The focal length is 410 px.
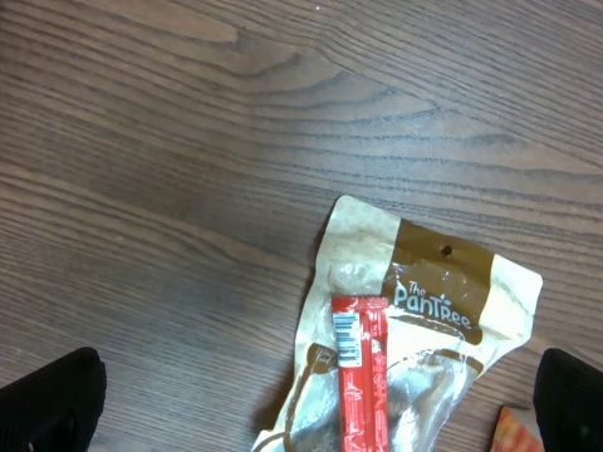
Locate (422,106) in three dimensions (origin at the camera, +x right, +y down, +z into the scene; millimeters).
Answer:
(76, -76, 255)

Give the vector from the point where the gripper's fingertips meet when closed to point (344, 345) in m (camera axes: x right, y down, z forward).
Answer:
(0.024, 0.038, 0.148)

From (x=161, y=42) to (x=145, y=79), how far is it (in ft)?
0.080

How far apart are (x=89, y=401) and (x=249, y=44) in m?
0.216

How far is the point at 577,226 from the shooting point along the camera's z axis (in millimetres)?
270

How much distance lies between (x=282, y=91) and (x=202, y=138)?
0.057 metres

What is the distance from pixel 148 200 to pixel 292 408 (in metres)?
0.164

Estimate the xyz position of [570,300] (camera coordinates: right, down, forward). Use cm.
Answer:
(18.9, 5.3, 27.8)

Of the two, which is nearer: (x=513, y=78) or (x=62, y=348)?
(x=513, y=78)

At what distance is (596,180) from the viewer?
0.871ft

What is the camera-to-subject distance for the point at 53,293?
26.8cm

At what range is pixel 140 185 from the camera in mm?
258

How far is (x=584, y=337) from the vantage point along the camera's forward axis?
28.3 centimetres

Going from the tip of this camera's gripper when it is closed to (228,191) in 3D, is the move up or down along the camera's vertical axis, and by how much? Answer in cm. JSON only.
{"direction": "up", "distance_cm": 5.6}

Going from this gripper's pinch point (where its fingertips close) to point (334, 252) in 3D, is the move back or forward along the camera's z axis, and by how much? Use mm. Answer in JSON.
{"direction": "forward", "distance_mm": 157}

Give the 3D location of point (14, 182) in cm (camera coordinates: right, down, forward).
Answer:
(-17.8, -2.7, 25.6)

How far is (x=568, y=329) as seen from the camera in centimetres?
28.2

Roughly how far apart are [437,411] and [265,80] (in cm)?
23.7

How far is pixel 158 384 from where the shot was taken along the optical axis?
279 millimetres

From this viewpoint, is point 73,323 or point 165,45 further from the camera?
point 73,323

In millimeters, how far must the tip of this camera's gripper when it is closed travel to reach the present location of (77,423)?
50

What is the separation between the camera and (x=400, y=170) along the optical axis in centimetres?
26.1

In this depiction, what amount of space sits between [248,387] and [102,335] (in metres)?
0.103

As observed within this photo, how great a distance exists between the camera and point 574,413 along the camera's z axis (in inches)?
2.88

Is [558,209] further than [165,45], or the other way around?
[558,209]
